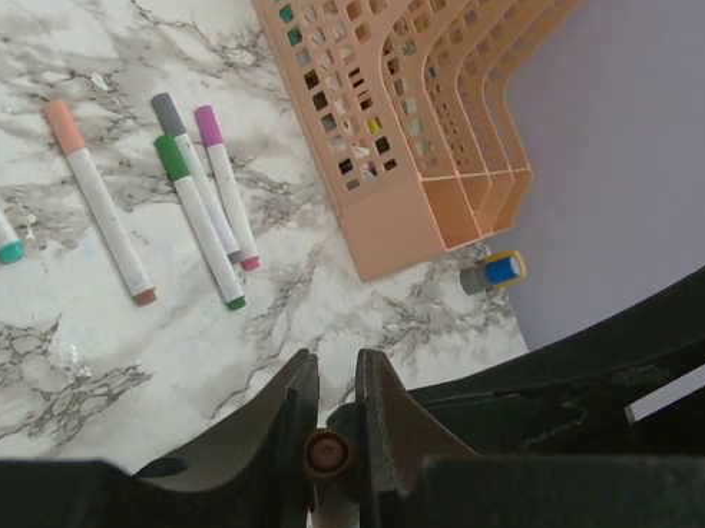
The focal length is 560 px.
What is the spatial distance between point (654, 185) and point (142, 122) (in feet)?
1.92

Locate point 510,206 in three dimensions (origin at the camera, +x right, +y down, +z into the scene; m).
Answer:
(0.207, -0.074, 0.734)

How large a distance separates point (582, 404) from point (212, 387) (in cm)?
24.2

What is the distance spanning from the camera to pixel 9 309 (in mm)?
269

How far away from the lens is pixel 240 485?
0.06 meters

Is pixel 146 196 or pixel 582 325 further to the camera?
pixel 582 325

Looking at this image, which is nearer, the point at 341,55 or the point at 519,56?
the point at 341,55

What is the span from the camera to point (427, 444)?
83 mm

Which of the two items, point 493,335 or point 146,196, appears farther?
point 493,335

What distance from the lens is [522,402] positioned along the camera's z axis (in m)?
0.16

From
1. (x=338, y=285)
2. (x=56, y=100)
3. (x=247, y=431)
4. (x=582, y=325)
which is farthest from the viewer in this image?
(x=582, y=325)

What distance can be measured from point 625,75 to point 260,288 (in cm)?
53.1

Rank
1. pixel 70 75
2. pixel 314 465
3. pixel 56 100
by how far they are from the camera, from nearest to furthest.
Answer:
pixel 314 465
pixel 56 100
pixel 70 75

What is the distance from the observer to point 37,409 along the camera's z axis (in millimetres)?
263

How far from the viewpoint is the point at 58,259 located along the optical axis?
0.30m

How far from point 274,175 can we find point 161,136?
0.11 metres

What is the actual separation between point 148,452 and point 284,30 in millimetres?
376

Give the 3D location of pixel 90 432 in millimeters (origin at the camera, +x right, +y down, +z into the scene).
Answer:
(-131, 85, 279)

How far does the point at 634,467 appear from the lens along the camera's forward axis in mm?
34

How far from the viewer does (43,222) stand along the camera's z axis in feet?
0.98

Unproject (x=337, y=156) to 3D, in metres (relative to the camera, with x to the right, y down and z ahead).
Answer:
(-0.013, -0.094, 0.499)

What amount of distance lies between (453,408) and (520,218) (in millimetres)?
642

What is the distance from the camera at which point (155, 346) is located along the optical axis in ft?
1.06
